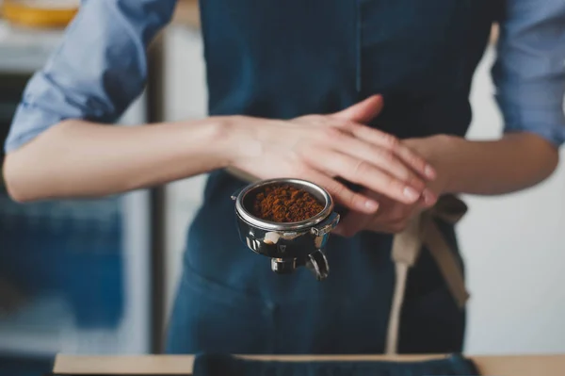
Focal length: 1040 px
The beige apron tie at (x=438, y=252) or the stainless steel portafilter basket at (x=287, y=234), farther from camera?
beige apron tie
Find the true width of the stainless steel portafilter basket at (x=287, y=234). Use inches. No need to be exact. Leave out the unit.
3
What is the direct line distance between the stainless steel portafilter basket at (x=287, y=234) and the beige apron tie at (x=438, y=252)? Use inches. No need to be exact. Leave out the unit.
13
